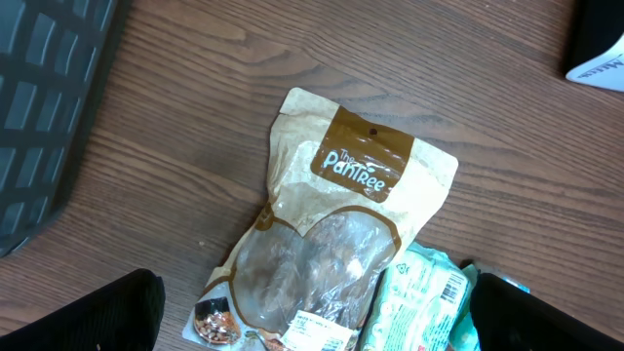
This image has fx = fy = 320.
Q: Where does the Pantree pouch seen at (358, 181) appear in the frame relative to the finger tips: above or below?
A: above
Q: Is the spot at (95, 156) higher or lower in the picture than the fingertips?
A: higher
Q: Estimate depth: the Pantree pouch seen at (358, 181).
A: approx. 25 cm
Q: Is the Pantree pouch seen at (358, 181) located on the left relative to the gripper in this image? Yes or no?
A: no
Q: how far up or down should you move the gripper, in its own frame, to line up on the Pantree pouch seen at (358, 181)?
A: 4 cm down
